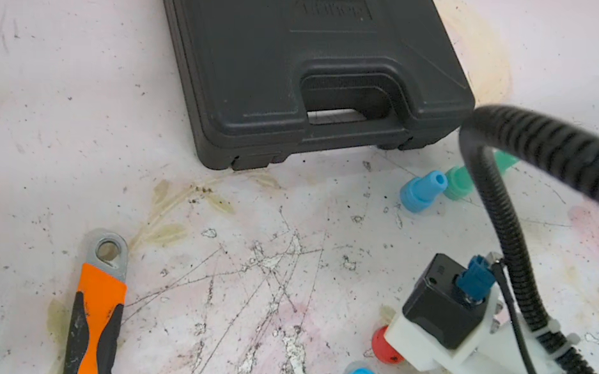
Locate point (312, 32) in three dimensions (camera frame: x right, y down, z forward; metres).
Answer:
(0.009, -0.107, 0.326)

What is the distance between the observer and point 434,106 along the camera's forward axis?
13.73 inches

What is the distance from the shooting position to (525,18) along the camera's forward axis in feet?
1.859

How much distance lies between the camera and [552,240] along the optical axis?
0.432 meters

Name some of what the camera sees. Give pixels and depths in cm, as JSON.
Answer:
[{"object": "shut black plastic carry case", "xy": [307, 25], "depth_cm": 32.7}, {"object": "orange-handled adjustable wrench", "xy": [86, 365], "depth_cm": 23.7}]

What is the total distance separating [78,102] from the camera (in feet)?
1.014

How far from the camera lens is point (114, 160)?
0.302 meters

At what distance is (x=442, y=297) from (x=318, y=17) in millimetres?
220

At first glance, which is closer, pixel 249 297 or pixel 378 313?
pixel 249 297

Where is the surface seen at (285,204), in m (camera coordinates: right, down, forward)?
(-0.012, 0.013, 0.339)

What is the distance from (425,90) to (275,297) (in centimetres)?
19.2

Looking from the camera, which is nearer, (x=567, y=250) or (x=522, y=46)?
(x=567, y=250)

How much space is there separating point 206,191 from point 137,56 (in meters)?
0.117

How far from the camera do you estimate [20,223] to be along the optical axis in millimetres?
265

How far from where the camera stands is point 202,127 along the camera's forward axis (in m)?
0.283

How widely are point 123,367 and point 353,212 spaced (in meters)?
0.203

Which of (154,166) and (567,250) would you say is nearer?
(154,166)

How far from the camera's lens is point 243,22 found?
1.010 feet
